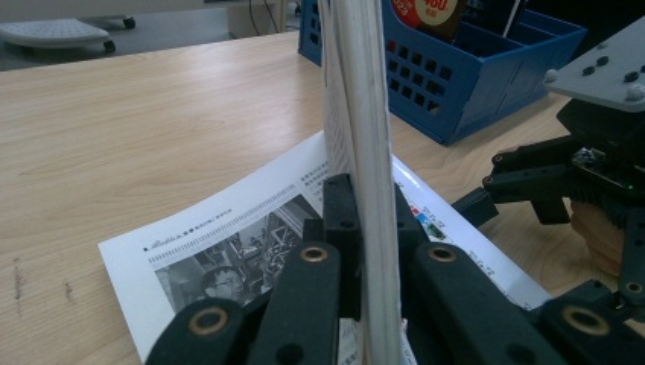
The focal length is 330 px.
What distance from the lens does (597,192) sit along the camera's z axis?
0.612ft

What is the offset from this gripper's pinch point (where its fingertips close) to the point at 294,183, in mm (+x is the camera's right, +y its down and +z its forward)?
(-30, -7, 126)

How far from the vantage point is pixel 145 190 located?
0.241 m

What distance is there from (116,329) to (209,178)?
12.0cm

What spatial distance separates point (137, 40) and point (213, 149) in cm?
184.0

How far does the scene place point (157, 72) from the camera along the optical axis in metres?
0.375

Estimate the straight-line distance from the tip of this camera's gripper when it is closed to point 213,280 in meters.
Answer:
0.102

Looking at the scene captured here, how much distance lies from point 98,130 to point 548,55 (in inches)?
18.01

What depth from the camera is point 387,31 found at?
33.3 centimetres

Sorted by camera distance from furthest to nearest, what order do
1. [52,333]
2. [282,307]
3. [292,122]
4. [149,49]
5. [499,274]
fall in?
[149,49] > [292,122] > [499,274] > [52,333] > [282,307]

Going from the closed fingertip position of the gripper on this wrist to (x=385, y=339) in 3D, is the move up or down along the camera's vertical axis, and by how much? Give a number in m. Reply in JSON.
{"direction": "down", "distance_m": 0.026}

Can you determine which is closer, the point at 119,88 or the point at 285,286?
the point at 285,286

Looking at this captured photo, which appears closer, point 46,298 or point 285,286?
point 285,286

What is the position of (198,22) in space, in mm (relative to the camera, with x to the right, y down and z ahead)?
(-765, -988, 2017)

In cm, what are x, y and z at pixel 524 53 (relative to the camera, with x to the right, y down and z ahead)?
(19.1, -12.2, 31.1)

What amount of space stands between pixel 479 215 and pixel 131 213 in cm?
24.2

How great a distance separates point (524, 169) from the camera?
0.738 feet

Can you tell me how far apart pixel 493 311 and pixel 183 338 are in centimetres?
5.1

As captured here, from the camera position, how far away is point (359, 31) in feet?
0.224

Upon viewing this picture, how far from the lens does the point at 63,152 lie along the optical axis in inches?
10.23

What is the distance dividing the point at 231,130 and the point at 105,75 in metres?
0.171

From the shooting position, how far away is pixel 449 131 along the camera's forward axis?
32.1cm

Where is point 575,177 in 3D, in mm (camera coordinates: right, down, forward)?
(150, -3, 195)

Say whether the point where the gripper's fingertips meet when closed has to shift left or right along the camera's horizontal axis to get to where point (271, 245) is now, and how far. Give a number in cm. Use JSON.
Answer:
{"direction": "left", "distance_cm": 4.0}

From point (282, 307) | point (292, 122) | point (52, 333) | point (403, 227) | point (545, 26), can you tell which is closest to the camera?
point (282, 307)

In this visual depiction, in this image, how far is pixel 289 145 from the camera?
0.304m
